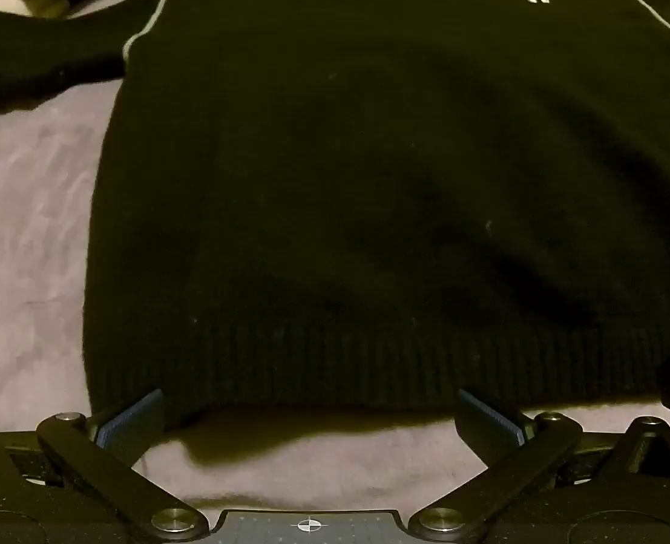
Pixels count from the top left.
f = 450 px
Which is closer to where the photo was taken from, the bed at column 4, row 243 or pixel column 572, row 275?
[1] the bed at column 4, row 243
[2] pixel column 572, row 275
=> [2]
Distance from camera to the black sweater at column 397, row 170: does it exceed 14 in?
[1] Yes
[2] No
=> [2]
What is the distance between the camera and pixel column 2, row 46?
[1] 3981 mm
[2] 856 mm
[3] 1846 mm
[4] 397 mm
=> [4]
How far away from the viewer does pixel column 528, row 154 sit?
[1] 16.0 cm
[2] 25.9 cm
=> [2]
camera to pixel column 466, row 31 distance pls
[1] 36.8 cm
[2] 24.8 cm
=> [1]
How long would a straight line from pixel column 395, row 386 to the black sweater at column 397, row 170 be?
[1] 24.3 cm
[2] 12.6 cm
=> [2]
